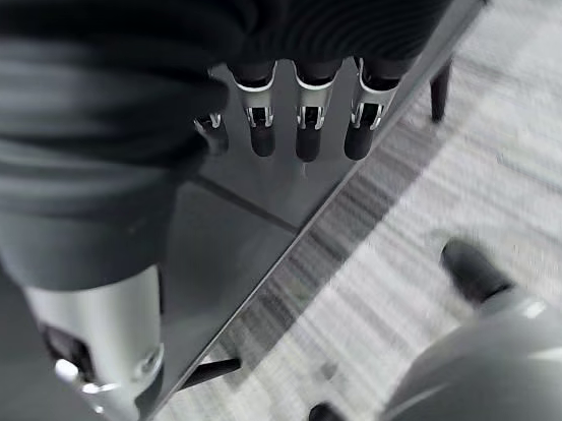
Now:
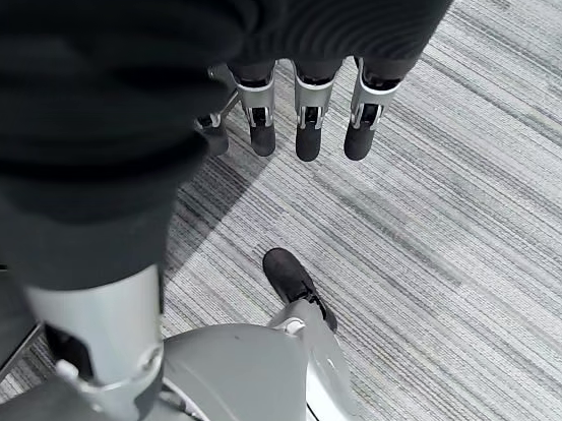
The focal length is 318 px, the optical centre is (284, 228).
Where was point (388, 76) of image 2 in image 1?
on the gripper
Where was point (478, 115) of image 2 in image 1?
out of view
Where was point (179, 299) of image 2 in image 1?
[354, 296]
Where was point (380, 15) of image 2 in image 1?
on the gripper
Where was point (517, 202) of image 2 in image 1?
out of view
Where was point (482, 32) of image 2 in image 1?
out of view
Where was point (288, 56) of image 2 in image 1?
on the gripper
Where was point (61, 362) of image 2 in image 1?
on the gripper
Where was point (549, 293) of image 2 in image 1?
out of view
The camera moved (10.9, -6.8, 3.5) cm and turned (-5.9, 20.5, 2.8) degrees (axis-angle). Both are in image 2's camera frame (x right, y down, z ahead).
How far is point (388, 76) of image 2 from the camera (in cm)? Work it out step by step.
In image 1: it moves with the camera, so can't triangulate
Estimated depth ≈ 11.4 cm
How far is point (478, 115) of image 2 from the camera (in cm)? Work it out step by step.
In image 1: out of view, so can't triangulate
Estimated depth ≈ 60.1 cm
